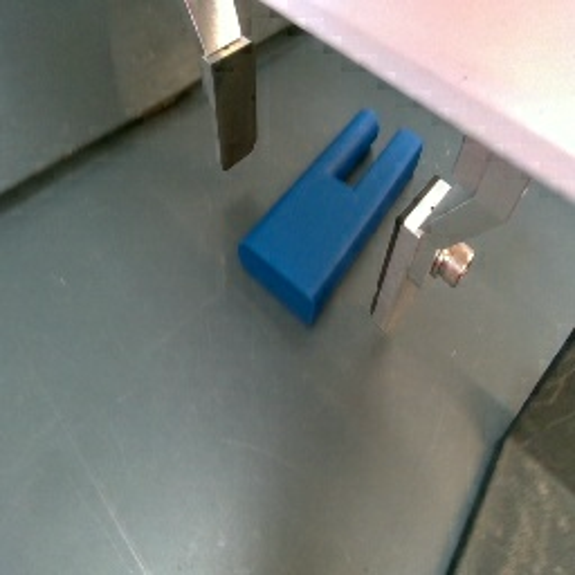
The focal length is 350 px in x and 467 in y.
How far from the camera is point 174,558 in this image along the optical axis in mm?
104

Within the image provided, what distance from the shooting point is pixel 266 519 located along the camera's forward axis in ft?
0.360

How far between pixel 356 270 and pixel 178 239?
0.082m

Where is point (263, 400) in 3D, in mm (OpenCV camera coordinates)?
(-6, 30, 128)

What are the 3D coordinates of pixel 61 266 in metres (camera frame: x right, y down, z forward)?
(-0.096, -0.008, 0.152)

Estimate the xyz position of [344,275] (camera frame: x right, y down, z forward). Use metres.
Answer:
(0.028, -0.005, 0.157)

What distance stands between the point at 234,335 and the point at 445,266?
7.9cm

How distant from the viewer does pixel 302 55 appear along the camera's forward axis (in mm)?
247

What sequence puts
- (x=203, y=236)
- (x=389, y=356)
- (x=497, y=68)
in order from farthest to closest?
(x=203, y=236)
(x=389, y=356)
(x=497, y=68)

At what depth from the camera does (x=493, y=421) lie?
5.02 inches

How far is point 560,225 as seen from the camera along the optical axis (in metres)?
0.177

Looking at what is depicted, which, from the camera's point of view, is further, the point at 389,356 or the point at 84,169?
the point at 84,169

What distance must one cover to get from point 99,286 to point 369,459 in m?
0.119

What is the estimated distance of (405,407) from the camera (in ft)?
0.422

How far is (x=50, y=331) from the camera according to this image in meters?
0.137

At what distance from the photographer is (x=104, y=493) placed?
0.365 feet

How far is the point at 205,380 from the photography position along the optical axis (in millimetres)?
131

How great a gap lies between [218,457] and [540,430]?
106mm

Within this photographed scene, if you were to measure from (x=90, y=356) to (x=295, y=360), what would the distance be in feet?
0.256

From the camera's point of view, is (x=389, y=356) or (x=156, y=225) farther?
(x=156, y=225)

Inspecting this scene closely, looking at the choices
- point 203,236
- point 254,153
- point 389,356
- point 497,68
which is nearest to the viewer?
point 497,68
